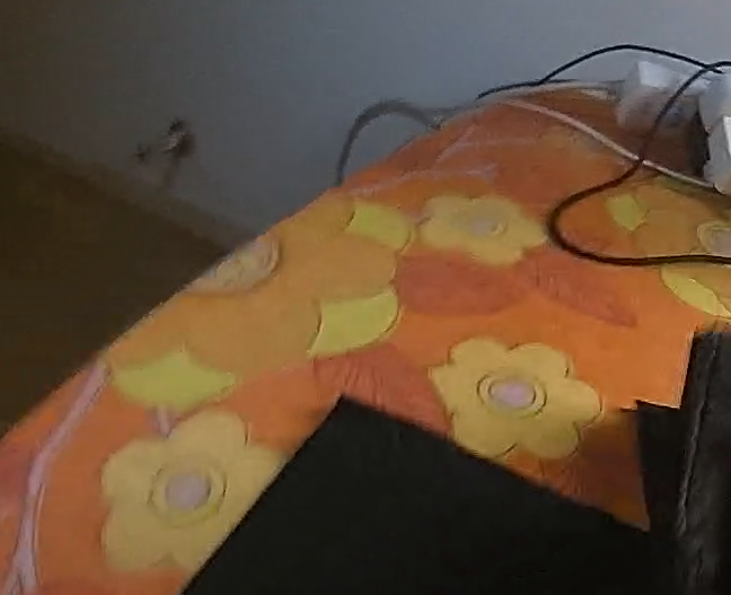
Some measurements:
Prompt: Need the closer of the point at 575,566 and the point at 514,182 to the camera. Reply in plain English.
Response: That's the point at 575,566.

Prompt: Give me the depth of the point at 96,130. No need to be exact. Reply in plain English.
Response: The depth is 974 mm.

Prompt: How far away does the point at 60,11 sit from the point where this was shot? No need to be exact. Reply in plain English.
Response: It's 906 mm away.

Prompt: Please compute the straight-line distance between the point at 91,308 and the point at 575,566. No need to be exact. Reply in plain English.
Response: Somewhere around 729 mm.

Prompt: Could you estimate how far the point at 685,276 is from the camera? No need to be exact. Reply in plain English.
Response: Maybe 331 mm.

